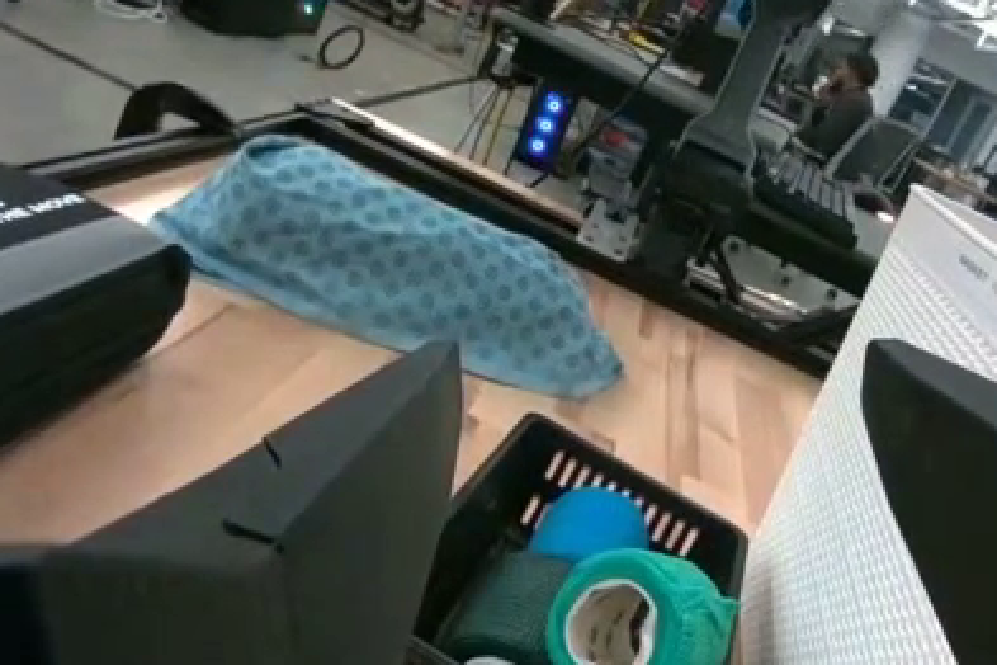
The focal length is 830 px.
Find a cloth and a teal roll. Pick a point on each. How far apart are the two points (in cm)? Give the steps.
Cloth: pixel (298, 227), depth ≈ 47.5 cm
Teal roll: pixel (643, 615), depth ≈ 26.6 cm
Offset across the image ≈ 22.6 cm
Depth offset = 47.5 − 26.6 = 20.9 cm
Straight-line distance = √(offset across the image² + depth offset²) = √(22.6² + 20.9²) = 30.8 cm
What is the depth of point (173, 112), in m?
0.632
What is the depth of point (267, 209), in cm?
47.1
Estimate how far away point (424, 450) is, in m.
0.088
